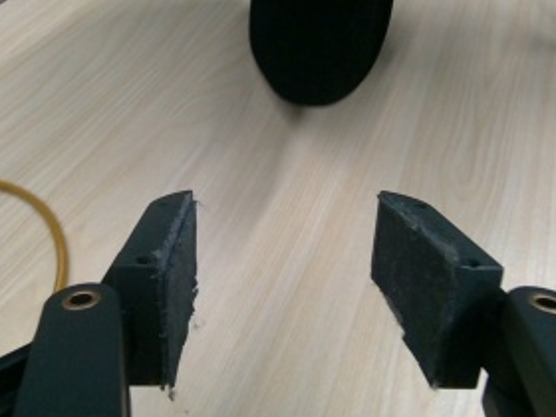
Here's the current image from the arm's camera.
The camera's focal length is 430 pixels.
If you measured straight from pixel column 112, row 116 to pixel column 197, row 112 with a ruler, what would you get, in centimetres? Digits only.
5.9
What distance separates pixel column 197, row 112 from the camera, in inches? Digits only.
11.6
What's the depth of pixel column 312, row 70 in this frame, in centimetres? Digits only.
28.0
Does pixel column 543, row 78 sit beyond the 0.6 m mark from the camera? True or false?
False.
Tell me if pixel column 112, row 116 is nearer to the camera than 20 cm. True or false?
False.
